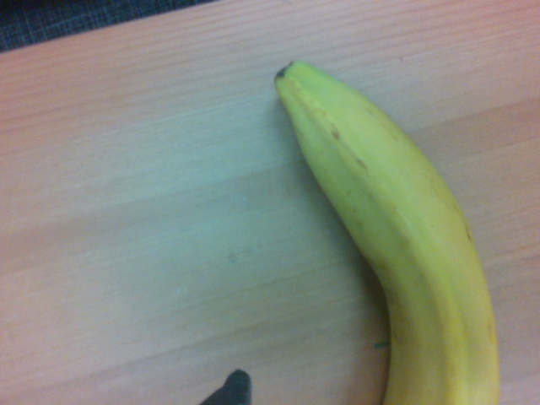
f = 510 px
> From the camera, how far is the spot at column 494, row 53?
20.8 centimeters
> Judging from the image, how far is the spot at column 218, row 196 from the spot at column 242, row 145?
2.2 centimeters
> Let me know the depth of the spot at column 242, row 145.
20.2 centimeters
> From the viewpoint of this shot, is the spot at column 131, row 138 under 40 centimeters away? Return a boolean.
true
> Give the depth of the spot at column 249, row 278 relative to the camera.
19.8 centimeters
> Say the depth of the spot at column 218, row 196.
20.0 centimeters
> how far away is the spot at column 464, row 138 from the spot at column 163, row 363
14.6 centimeters
